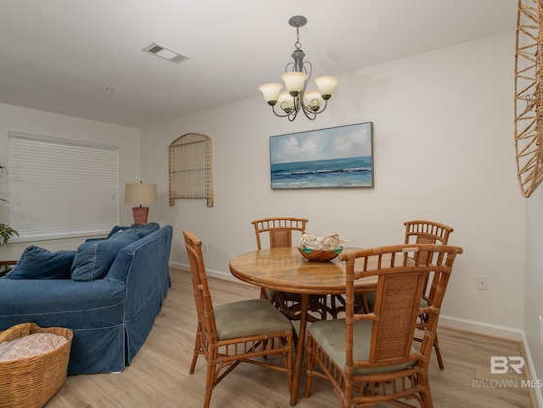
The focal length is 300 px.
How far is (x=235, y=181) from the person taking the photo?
4.13m

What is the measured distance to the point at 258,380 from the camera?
192cm

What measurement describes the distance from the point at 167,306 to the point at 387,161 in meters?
2.74

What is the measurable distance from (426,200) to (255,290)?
2173mm

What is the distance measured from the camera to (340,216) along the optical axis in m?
3.22

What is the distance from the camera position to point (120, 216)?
524 cm

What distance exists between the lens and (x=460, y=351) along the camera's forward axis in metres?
2.27

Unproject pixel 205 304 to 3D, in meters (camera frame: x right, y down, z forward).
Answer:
(-0.34, 0.52, 1.52)

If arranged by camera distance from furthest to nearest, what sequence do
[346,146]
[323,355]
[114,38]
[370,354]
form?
[346,146], [114,38], [323,355], [370,354]

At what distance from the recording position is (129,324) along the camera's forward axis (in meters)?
2.09

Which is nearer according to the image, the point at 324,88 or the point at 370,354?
the point at 370,354

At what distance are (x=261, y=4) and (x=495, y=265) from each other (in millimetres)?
2692

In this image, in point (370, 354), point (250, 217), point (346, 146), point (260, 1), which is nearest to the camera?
point (370, 354)

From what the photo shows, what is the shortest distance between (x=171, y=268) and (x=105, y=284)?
301 cm

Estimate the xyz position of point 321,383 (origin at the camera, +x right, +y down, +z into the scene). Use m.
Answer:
(0.31, 1.13, 1.88)

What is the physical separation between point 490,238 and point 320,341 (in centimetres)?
189

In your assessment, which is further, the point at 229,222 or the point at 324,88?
the point at 229,222

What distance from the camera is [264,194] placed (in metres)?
3.84

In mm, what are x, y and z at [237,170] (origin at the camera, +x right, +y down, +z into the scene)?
(-481, -463, 4105)

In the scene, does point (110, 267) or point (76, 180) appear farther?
point (76, 180)

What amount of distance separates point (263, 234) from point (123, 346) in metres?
2.11

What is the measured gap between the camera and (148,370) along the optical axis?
6.62ft

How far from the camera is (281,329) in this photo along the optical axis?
1.68 m
